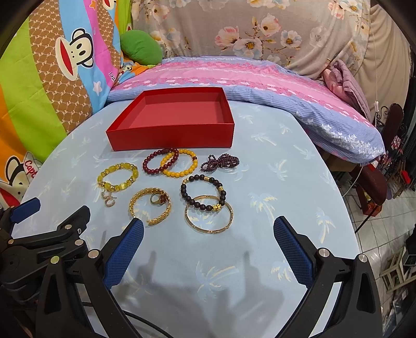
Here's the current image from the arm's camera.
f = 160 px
the pink-and-blue pillow seen at (x=260, y=83) camera distance: 0.55 m.
pixel (x=165, y=241) camera distance: 0.17 m.
pixel (x=323, y=85) camera distance: 0.84 m.
the red box seen at (x=171, y=136) camera distance: 0.27 m.
pixel (x=231, y=244) camera distance: 0.17 m.
pixel (x=224, y=45) camera distance: 0.91 m.
depth at pixel (x=295, y=141): 0.32 m.
